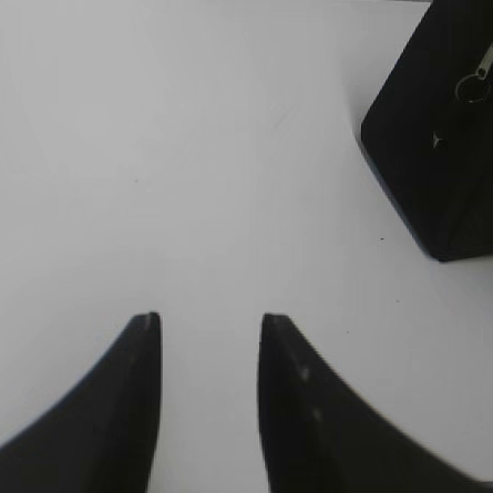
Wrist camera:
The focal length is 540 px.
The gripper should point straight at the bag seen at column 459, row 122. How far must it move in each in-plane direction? 16.5 centimetres to the right / 0.1 centimetres up
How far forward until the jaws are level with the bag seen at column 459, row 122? 25.9 centimetres
